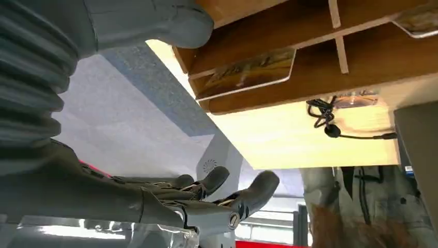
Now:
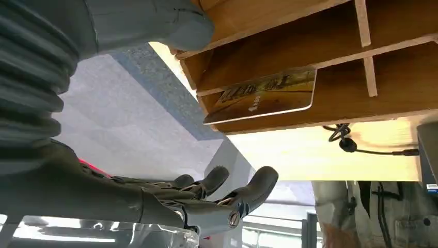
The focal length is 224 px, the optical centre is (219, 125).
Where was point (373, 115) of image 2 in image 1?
[345, 89]
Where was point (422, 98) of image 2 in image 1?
[385, 72]
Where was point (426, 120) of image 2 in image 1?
[402, 104]
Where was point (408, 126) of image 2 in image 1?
[386, 111]
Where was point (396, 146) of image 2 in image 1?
[376, 131]
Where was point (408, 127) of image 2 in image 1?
[386, 112]
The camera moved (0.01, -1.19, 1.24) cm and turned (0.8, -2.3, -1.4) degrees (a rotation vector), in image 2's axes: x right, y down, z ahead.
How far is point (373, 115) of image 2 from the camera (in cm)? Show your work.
Same point in image 1: (345, 89)
Lens distortion: small
Without the rotation = (345, 89) rotated by (-0.8, 2.3, 1.4) degrees = (358, 95)
Parallax in y = 95 − 115 = -20 px
Pixels from centre = 95 − 125 = -30 px
Depth = (focal length × move down − pixels from centre × move ahead) / parallax = (224 × (-1.19) − (-30) × 1.24) / (-20) = (-266.56 − (-37.2)) / (-20) = -229.36 / (-20) = 11.5 cm
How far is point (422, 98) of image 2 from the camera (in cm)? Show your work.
Same point in image 1: (385, 72)
Lens distortion: small
Without the rotation = (385, 72) rotated by (-0.8, 2.3, 1.4) degrees = (400, 78)
Parallax in x = 400 − 422 = -22 px
Pixels from centre = 400 − 219 = 181 px
Depth = (focal length × move right − pixels from centre × move ahead) / parallax = (224 × 0.01 − 181 × 1.24) / (-22) = (2.24 − 224.44) / (-22) = -222.2 / (-22) = 10.1 cm
